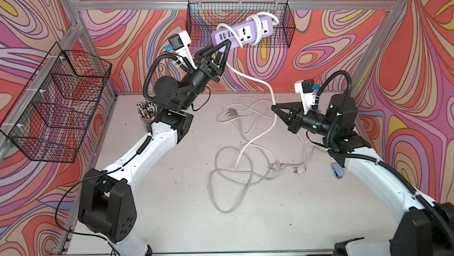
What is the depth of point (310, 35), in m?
1.018
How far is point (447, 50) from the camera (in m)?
0.721
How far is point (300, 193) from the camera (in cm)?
90.4
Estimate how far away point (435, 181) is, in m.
0.765
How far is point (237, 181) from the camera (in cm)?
92.8
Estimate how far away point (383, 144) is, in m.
1.010
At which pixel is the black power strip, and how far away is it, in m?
(248, 153), 1.012 m
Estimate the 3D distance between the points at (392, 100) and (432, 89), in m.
0.179
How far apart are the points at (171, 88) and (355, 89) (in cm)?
103.5
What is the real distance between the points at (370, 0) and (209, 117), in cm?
77.4
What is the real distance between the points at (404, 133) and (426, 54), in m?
0.280
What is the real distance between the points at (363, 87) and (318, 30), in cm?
36.7
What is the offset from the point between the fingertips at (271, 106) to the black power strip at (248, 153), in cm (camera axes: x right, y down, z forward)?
-4.2, 18.0, 25.3
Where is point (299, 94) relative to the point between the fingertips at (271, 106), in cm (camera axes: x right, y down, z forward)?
6.0, -2.9, -8.6
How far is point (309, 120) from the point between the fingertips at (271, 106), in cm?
12.3
